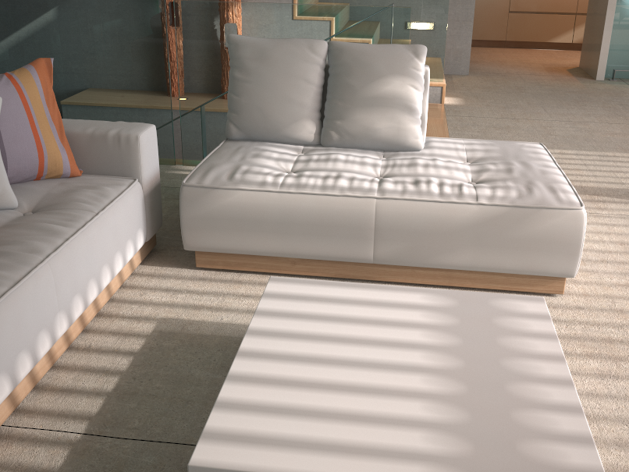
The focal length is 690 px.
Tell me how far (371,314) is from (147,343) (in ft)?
2.69

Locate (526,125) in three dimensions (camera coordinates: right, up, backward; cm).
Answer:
(163, 85, -523)

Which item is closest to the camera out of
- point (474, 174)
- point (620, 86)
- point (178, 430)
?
point (178, 430)

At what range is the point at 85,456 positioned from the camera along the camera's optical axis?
1.91m

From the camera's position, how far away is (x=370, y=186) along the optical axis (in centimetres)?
272

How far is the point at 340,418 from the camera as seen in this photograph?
1.68 metres

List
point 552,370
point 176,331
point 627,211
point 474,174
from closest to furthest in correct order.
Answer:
point 552,370 < point 176,331 < point 474,174 < point 627,211

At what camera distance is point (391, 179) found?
281 centimetres

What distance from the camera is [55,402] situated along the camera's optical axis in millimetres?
2121

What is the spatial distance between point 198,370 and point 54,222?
702 millimetres

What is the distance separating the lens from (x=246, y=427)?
1642 millimetres

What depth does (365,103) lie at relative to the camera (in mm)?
3147

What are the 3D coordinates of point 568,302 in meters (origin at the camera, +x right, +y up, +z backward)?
(1.00, -0.26, -2.71)

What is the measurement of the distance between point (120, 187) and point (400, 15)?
73.6 inches

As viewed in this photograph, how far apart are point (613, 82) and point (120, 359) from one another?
20.1ft

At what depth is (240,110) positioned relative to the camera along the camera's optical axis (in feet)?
10.6

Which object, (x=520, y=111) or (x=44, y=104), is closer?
(x=44, y=104)

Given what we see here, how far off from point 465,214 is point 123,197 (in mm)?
1308

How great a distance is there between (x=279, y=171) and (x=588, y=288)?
4.47ft

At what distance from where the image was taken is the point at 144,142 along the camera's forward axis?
9.19ft

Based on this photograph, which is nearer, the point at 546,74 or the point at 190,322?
the point at 190,322

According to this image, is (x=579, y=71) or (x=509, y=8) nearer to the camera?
(x=579, y=71)

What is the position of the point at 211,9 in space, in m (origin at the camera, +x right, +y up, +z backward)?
(-0.58, 1.27, -3.81)
